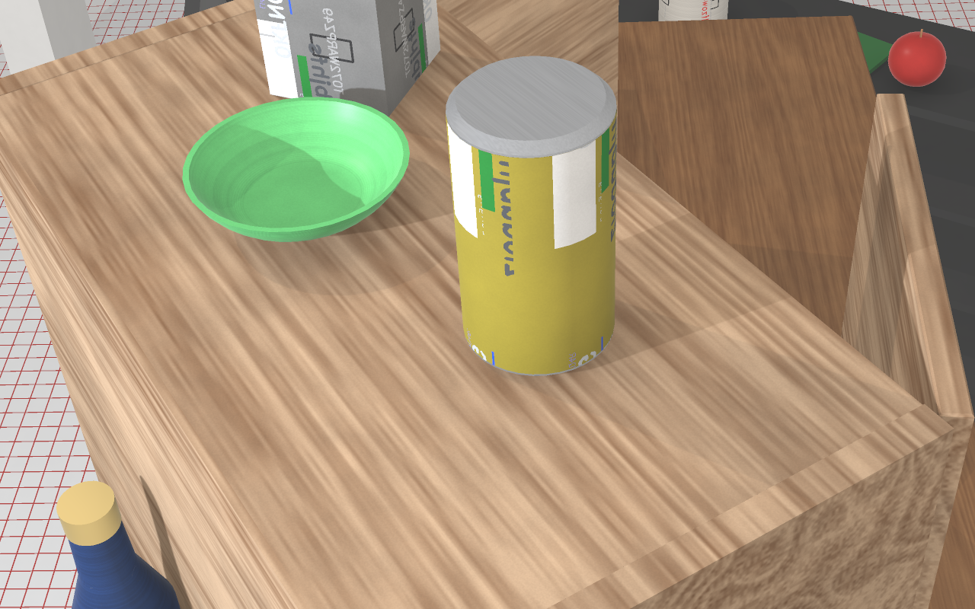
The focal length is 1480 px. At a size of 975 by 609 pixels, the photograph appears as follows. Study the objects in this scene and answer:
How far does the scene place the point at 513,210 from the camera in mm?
565

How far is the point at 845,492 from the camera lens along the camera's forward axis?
574 mm

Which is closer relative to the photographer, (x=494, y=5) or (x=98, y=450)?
(x=98, y=450)

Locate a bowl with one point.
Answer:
[296,168]

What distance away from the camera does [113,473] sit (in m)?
0.920

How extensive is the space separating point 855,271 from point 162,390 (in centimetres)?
40.7

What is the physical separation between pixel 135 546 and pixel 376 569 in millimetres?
462

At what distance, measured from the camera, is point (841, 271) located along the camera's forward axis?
1227mm

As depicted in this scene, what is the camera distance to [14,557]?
2164mm

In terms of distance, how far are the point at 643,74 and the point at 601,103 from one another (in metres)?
0.919

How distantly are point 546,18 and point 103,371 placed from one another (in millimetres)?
451

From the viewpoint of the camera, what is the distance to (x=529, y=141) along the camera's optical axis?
547 mm

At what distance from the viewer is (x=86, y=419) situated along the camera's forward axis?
3.061 ft

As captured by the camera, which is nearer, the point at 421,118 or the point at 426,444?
the point at 426,444

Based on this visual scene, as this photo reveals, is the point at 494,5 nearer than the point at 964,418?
No

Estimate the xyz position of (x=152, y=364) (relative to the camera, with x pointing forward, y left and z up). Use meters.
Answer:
(0.646, 0.146, -0.026)

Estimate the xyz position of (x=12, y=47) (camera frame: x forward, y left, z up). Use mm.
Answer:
(2898, 930, 503)

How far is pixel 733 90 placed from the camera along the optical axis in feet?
4.701
